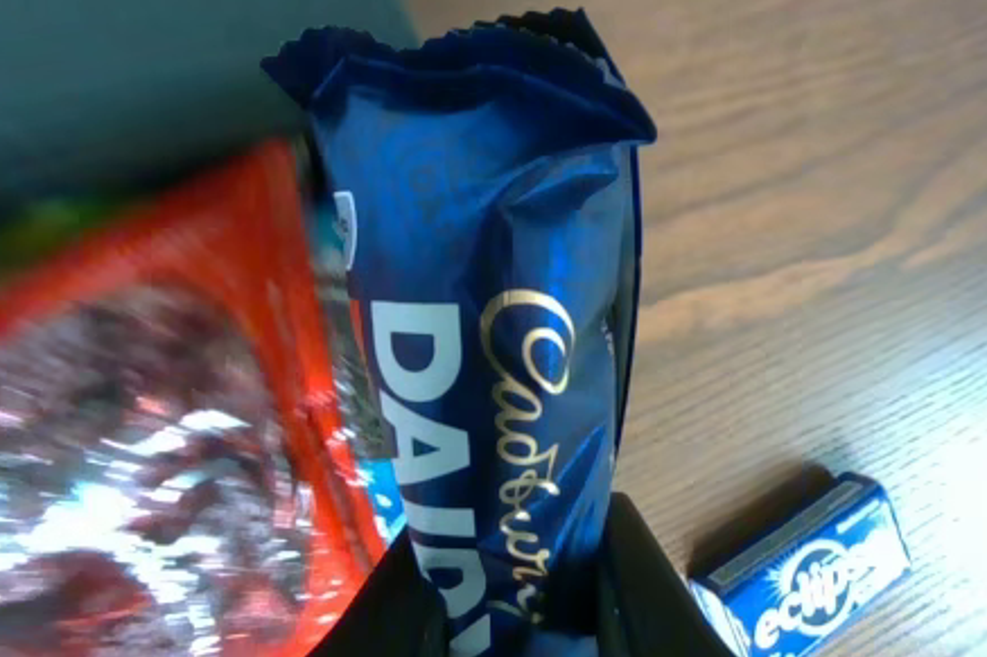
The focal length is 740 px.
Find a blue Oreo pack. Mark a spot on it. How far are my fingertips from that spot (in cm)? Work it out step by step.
Where the fingertips would meet: at (511, 533), depth: about 9.5 cm
Blue Oreo pack: at (787, 592), depth: about 24.3 cm
Forward = object depth - fingertip depth = 24.3 - 9.5 = 14.8 cm
Right of the fingertips: about 9.0 cm
Down from the fingertips: about 7.3 cm
Straight-line distance = sqrt(forward^2 + right^2 + down^2) = sqrt(14.8^2 + 9.0^2 + 7.3^2) = 18.8 cm
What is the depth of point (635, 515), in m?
0.09
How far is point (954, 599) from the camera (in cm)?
30.1
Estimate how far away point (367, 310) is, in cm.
6.4
